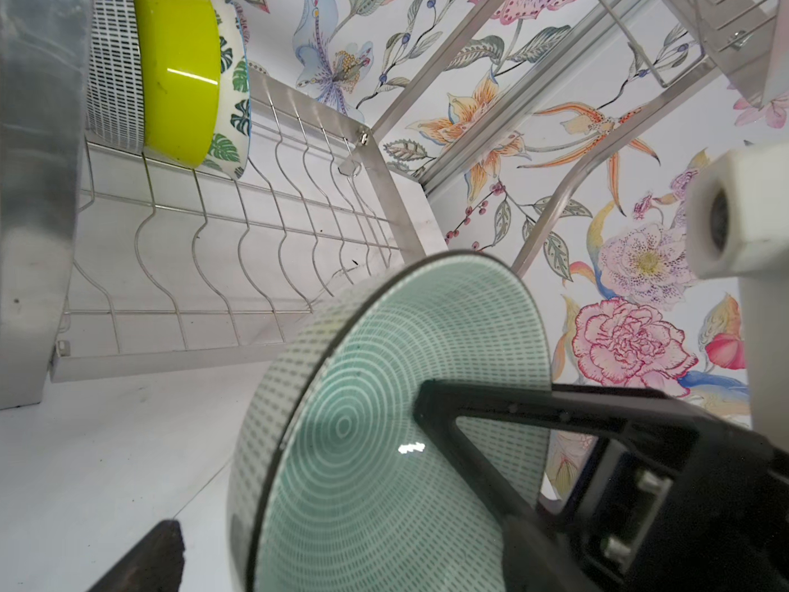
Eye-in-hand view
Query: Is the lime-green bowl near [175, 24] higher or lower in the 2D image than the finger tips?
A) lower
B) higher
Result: B)
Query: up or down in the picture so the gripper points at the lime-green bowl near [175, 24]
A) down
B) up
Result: B)
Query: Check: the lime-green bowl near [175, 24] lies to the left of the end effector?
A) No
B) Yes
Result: B)
